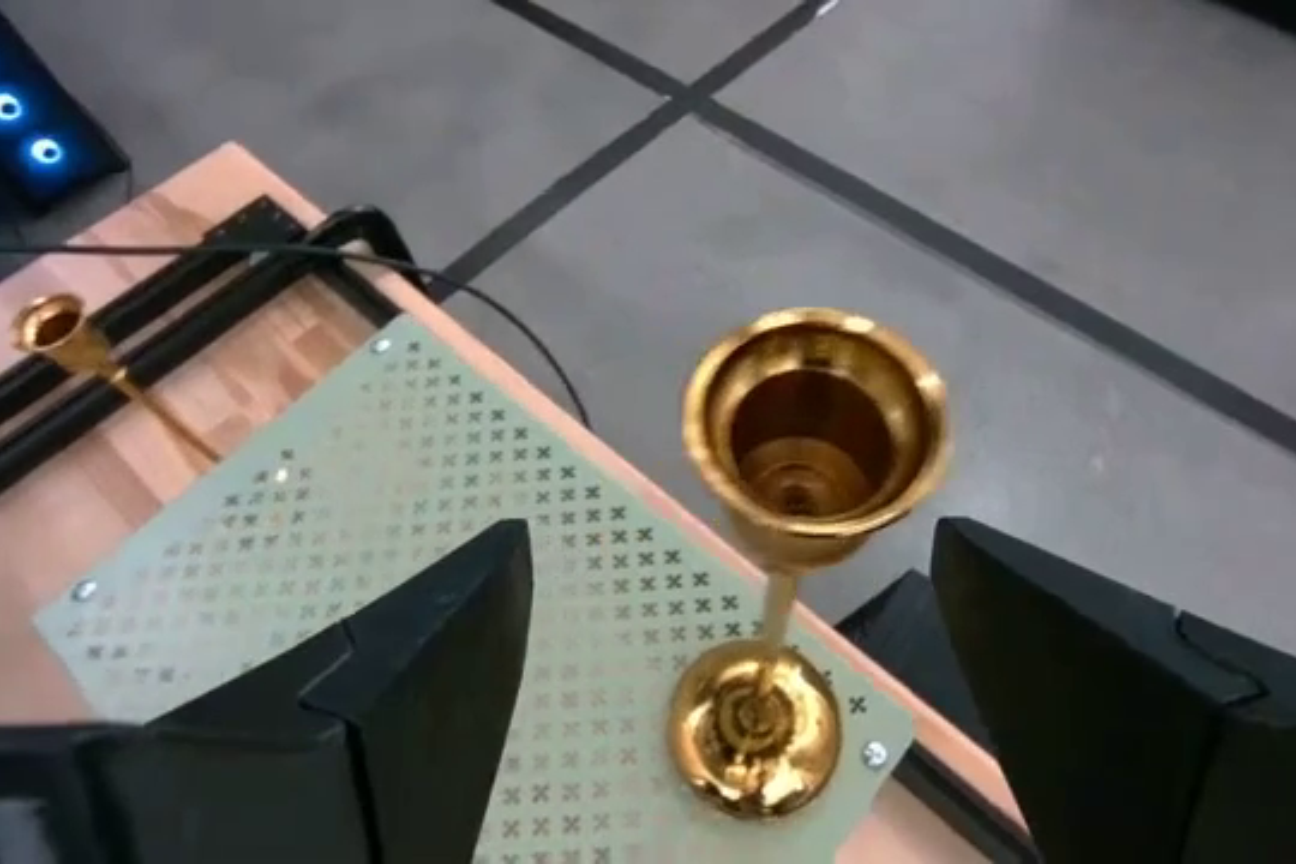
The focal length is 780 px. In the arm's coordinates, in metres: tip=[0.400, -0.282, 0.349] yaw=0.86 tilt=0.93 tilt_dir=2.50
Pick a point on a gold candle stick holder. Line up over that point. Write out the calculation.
Gold candle stick holder: pixel (54, 332)
Spot straight below the gripper: (762, 784)
Offset right in the image ≈ -0.318 m
Offset up in the image ≈ 0.187 m
Image right, in the arm's axes = (cos(yaw), sin(yaw)) = (cos(0.86), sin(0.86)) = (0.652, 0.758)
Image up, in the arm's axes = (-sin(yaw), cos(yaw)) = (-0.758, 0.652)
Move = offset right × image right + offset up × image up = -0.318 × (0.652, 0.758) + 0.187 × (-0.758, 0.652) = (-0.349, -0.119) m
New position = tip + move = (0.400, -0.282) + (-0.349, -0.119) = (0.051, -0.401) m
Length of the move = √((-0.349)² + (-0.119)²) = 0.369 m
Lined up before moving (within 0.02 m)? 0.369 ≥ 0.02, so no
